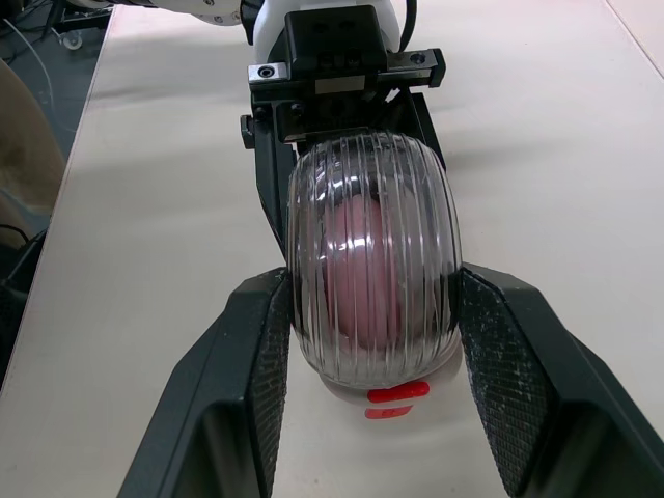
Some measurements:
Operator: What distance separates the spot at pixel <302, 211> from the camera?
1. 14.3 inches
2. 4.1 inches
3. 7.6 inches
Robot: 2
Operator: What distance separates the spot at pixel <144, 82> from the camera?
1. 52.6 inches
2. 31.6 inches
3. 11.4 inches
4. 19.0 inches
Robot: 3
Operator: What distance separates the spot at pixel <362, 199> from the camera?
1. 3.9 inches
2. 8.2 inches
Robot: 1
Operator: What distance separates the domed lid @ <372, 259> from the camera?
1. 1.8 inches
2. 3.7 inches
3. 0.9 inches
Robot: 2
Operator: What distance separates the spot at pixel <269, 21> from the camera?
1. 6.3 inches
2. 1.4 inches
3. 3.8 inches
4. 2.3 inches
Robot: 1
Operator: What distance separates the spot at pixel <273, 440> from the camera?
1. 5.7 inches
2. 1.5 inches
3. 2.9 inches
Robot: 3
